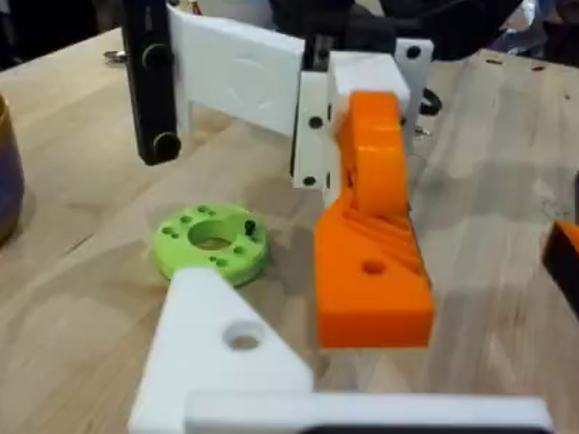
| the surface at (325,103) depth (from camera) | 28 cm. |
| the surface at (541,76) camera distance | 81 cm. |
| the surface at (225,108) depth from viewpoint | 34 cm. |
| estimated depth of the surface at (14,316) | 36 cm. |
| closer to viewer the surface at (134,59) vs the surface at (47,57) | The surface at (134,59). |
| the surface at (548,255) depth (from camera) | 21 cm. |
